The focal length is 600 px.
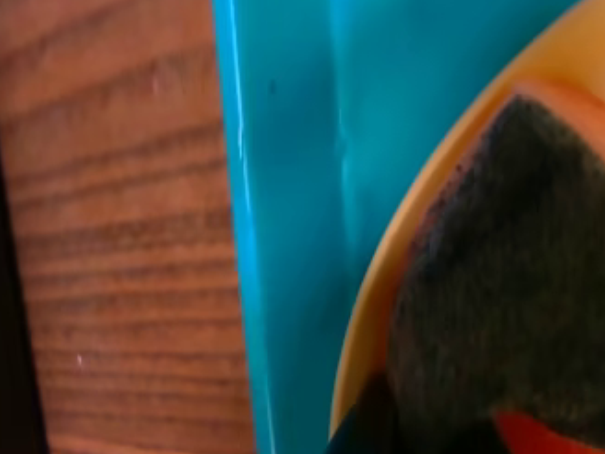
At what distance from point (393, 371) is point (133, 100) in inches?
3.35

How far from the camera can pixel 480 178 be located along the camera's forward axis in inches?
2.73

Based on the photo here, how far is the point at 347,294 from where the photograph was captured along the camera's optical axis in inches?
4.52

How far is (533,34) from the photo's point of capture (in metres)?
0.090

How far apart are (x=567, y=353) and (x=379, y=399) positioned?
0.026 meters

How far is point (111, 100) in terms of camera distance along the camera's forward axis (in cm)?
13.4

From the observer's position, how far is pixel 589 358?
72 mm

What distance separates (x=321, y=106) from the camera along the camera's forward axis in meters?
0.106

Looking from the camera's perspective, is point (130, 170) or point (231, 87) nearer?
point (231, 87)

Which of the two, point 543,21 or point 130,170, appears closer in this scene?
point 543,21

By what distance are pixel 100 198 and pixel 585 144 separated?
0.107 meters

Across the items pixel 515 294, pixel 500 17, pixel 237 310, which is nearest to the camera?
pixel 515 294

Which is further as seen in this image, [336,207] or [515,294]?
[336,207]

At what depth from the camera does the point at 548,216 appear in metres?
0.069

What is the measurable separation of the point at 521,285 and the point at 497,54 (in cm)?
4.3

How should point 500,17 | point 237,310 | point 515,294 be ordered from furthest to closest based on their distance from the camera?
point 237,310, point 500,17, point 515,294

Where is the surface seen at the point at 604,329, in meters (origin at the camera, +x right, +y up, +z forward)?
(0.038, -0.013, 0.071)

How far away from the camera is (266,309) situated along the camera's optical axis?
10.9 centimetres

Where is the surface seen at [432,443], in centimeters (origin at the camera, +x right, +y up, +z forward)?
(1.6, -2.6, 7.3)

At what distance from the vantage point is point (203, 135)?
126mm

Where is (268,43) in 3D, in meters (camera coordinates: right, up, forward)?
(-0.005, 0.030, 0.100)

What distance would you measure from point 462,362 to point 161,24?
0.297 ft

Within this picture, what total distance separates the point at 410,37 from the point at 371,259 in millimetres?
41
